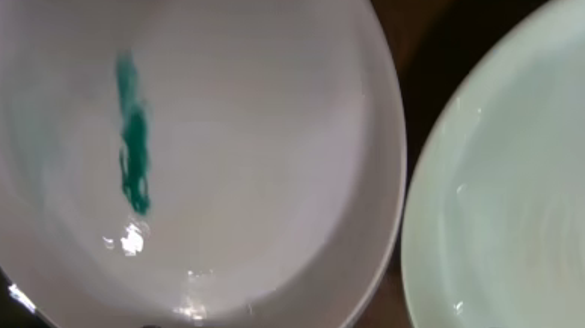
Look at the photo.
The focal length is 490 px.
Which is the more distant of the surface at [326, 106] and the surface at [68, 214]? surface at [68, 214]
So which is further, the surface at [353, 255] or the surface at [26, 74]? surface at [26, 74]
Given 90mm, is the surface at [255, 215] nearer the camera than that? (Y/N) N
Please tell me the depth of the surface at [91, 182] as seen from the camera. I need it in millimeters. 217
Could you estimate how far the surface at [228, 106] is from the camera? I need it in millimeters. 194
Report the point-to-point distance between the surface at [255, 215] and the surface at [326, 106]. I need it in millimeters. 54
